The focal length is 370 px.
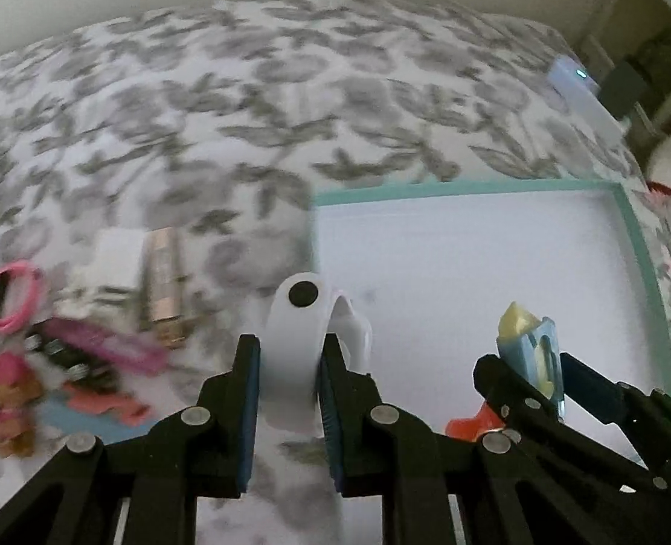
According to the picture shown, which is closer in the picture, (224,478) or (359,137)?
(224,478)

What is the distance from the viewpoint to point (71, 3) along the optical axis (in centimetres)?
30.8

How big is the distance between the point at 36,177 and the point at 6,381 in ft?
0.638

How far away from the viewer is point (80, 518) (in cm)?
4.1

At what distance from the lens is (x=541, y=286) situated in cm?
25.0

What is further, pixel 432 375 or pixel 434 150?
pixel 434 150

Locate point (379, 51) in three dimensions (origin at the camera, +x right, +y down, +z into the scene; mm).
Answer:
(51, -219, 324)

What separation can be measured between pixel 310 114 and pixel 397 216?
4.52 inches

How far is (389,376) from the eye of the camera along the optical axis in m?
0.221

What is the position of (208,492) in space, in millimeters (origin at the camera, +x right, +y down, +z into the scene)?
(-25, 46, 64)

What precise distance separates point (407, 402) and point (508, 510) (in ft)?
0.557

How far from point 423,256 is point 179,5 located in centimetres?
41.6

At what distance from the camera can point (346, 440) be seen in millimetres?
75

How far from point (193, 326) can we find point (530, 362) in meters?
0.195

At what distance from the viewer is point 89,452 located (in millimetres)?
57

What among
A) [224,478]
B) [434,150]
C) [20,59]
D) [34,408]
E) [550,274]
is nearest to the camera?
[224,478]

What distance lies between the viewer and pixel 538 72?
345 mm

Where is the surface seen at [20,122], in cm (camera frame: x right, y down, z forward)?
(-34.2, -16.3, 27.3)

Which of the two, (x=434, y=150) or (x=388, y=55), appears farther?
(x=388, y=55)

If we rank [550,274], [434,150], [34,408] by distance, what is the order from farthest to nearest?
[434,150] → [550,274] → [34,408]

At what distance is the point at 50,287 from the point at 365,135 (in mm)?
277

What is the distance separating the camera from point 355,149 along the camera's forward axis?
0.912 feet

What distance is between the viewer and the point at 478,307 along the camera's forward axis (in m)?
0.240
